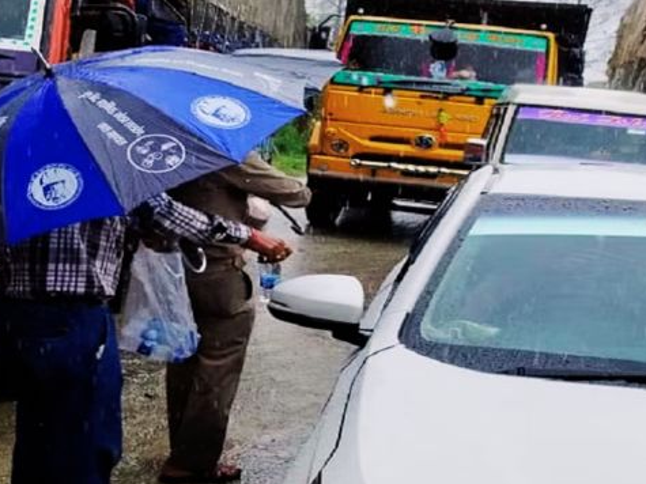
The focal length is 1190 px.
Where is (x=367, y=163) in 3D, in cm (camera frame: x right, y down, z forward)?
(43, -76, 1154)

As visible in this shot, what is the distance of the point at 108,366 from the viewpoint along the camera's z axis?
313cm

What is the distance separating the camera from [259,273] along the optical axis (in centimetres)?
637

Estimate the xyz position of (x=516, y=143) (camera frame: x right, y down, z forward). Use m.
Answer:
(1.28, -0.65, 7.87)

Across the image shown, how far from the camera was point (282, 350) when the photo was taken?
7.08m

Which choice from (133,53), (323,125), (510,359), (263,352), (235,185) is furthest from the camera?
(323,125)

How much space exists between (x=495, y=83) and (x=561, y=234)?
8.57m

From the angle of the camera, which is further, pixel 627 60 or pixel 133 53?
pixel 627 60

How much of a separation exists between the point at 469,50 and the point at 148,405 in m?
7.08

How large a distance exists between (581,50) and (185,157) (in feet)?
34.6

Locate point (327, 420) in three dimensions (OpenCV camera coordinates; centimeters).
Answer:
(1, 42, 282)

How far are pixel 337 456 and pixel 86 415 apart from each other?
0.93m

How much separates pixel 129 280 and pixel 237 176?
67 centimetres

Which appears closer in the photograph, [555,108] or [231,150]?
[231,150]

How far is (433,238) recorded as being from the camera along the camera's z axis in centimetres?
353

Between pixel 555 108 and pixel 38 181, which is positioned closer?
pixel 38 181

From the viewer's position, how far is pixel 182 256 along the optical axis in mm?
4118

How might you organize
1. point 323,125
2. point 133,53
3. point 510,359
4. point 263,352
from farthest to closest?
1. point 323,125
2. point 263,352
3. point 133,53
4. point 510,359

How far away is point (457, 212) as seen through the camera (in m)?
3.60

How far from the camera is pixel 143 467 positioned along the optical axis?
4945mm

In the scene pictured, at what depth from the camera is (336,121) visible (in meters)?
11.6

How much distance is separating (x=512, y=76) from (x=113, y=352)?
923 centimetres

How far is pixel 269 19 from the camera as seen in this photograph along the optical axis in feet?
49.8
